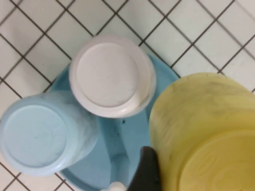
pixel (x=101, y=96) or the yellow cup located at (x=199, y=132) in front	the yellow cup located at (x=199, y=132)
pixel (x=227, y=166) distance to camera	98 millimetres
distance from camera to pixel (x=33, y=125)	168 millimetres
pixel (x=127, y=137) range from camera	306 millimetres
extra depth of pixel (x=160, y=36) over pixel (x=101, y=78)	131 millimetres
